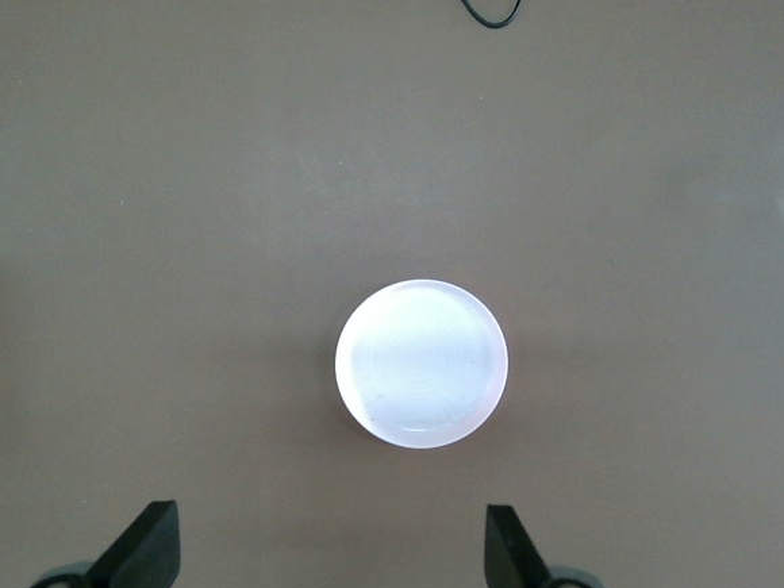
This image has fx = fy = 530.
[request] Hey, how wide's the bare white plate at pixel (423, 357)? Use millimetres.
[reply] Roughly 186 millimetres
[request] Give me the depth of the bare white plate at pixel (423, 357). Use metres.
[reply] Roughly 0.58 metres
